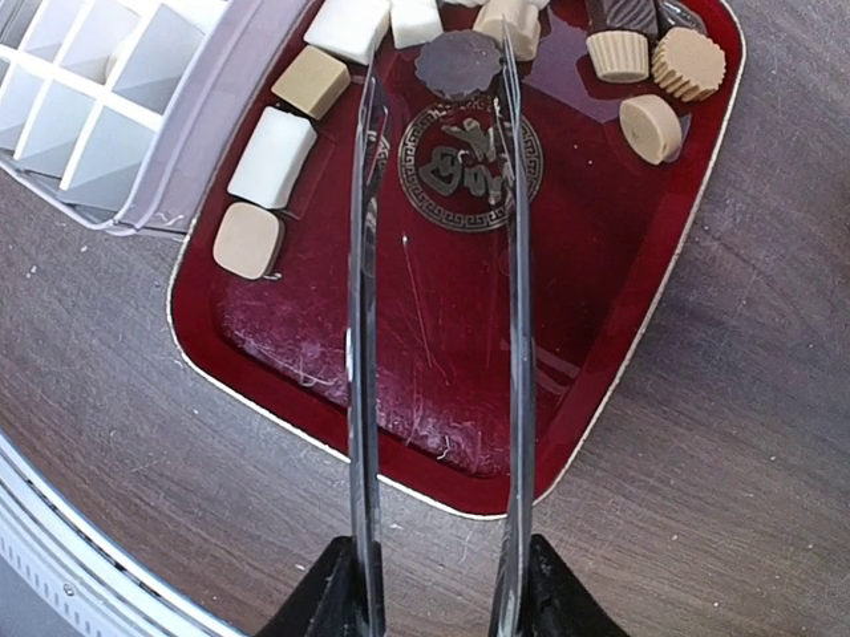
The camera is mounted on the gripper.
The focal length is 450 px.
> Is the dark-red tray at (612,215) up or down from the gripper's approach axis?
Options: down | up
up
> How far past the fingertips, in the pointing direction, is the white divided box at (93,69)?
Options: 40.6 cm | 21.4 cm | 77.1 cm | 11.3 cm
11.3 cm
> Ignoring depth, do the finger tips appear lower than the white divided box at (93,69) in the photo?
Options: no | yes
yes
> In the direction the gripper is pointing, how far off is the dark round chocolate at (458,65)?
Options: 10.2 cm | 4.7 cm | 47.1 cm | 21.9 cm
10.2 cm
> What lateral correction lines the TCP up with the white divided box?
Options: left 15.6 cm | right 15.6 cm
left 15.6 cm
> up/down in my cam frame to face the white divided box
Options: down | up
up
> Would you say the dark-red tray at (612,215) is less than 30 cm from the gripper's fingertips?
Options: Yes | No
Yes
